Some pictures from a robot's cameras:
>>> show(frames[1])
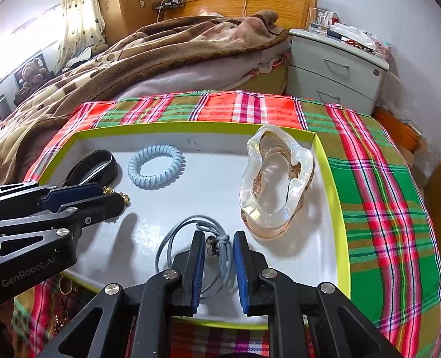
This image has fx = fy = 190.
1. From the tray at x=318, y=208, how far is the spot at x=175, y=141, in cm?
14.4 cm
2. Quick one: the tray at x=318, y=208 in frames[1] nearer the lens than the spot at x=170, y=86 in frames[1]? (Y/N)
Y
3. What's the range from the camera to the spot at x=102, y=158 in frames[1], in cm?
18.7 cm
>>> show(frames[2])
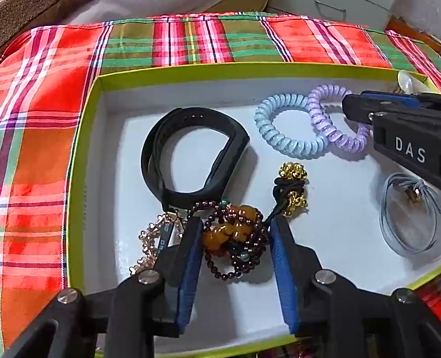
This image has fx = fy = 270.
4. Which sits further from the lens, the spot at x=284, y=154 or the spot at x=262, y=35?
The spot at x=262, y=35
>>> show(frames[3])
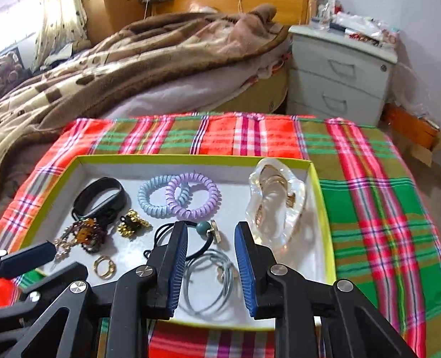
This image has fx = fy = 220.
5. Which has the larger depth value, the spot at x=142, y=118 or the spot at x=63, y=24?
The spot at x=63, y=24
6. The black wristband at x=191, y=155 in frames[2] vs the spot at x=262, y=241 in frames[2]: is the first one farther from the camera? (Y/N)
Y
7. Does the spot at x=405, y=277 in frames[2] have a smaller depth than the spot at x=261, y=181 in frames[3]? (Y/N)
Y
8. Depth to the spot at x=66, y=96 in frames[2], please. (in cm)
17.1 cm
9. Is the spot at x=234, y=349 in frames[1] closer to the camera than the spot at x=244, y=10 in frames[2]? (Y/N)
Y
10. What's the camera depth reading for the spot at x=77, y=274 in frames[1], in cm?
10.8 cm
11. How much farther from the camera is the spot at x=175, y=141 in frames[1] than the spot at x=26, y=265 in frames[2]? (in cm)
6.9 cm
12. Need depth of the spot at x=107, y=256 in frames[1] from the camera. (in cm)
12.0 cm
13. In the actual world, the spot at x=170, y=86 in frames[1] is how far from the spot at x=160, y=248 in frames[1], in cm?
43.1 cm
